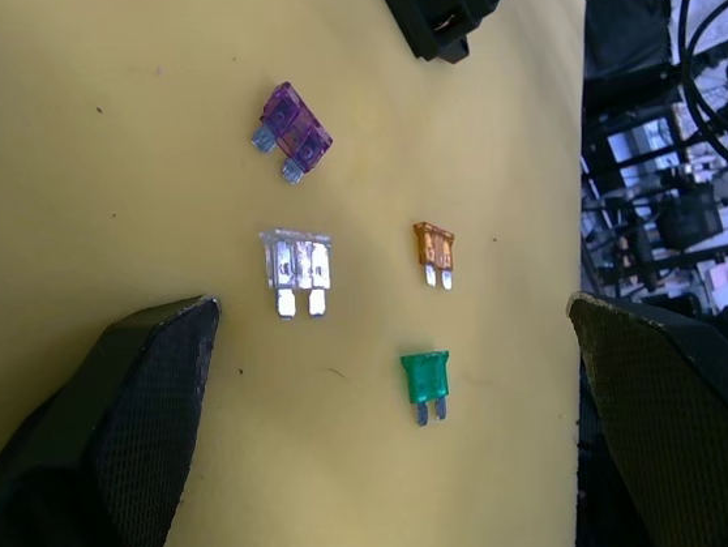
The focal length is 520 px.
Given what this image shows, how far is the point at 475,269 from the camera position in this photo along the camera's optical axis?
0.181 meters

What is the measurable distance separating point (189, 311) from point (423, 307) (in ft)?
0.266

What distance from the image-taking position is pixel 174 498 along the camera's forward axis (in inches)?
2.95

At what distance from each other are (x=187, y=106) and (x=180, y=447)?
0.064m

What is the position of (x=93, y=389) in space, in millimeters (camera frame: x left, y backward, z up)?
(33, -61, -14)

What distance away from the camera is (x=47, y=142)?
76 millimetres

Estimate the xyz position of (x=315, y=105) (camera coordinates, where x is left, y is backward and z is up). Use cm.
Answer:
(1.3, -13.2, 4.3)

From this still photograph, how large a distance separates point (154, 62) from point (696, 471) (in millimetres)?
109

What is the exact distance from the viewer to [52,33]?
0.081 m

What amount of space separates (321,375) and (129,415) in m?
0.051

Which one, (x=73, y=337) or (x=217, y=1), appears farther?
(x=217, y=1)

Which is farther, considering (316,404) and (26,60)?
(316,404)

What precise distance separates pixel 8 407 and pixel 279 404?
46mm

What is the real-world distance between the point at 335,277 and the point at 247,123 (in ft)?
0.131

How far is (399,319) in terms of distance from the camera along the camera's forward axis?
0.137 metres

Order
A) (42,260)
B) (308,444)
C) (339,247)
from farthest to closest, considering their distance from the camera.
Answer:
1. (339,247)
2. (308,444)
3. (42,260)

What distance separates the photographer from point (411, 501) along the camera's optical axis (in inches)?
4.77

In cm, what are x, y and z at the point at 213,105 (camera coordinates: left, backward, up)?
(3.1, -10.4, 3.5)

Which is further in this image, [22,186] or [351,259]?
[351,259]

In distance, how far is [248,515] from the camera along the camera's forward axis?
8.7cm

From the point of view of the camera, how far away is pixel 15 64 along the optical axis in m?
0.075

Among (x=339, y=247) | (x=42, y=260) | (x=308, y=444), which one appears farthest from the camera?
(x=339, y=247)

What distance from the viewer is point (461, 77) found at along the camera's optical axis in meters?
0.220
